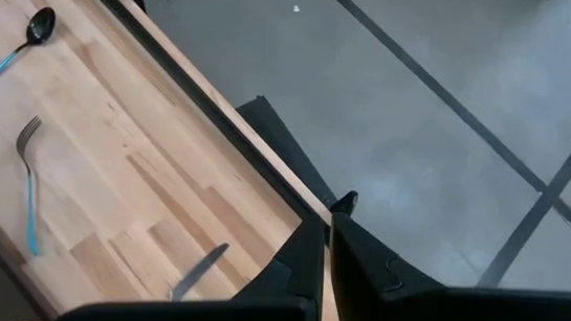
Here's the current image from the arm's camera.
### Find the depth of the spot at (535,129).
About 1.87 m.

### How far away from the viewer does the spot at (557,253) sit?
About 1.60 m.

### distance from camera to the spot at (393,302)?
About 0.05 m.

